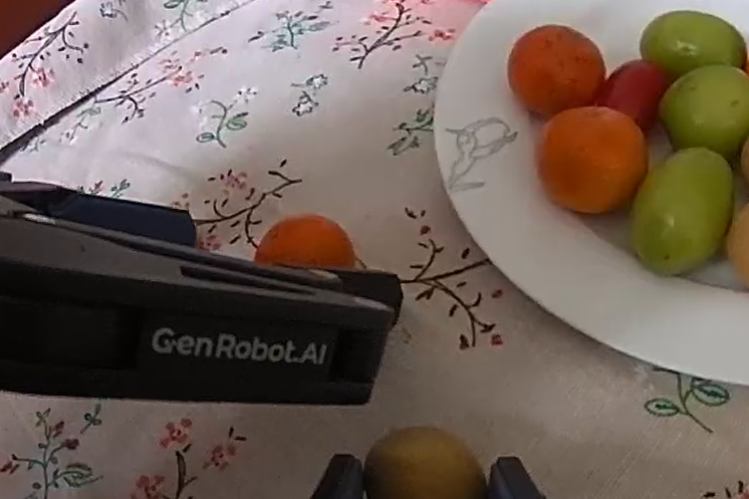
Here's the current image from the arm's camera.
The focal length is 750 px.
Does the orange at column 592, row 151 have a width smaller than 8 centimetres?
Yes.
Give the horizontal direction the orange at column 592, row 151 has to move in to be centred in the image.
left
